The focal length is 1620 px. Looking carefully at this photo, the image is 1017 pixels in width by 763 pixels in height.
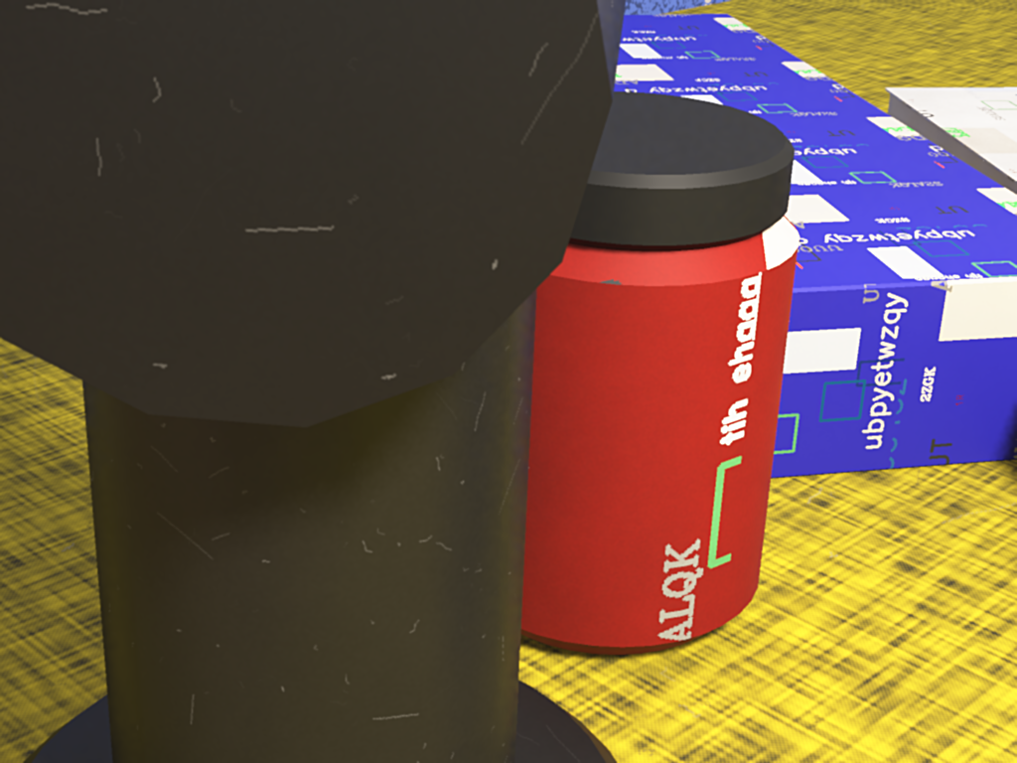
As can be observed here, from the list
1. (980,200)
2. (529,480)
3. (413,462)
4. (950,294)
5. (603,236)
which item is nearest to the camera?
(413,462)

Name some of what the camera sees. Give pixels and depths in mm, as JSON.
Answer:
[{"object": "jar", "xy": [659, 381], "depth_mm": 311}]

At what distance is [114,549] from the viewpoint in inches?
8.08

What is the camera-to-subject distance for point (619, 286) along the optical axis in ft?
0.993

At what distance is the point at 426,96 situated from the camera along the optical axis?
155 mm

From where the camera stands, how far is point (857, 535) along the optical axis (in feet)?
1.292

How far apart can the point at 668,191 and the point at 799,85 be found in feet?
0.992

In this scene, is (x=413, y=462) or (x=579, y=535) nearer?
(x=413, y=462)

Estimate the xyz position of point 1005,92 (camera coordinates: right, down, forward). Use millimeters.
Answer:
(221, -128, 722)

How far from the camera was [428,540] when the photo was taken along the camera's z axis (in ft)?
0.644

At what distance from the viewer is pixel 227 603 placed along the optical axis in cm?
19.5

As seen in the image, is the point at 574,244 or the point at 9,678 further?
the point at 9,678

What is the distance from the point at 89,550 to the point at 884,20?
2.304 feet

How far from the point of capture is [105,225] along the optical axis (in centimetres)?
16.3

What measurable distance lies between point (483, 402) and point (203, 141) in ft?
0.173

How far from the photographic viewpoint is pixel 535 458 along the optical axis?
32.3 centimetres

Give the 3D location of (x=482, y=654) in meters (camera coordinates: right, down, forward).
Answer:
(-0.003, 0.036, 0.212)

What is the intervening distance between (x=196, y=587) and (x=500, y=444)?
0.041 meters
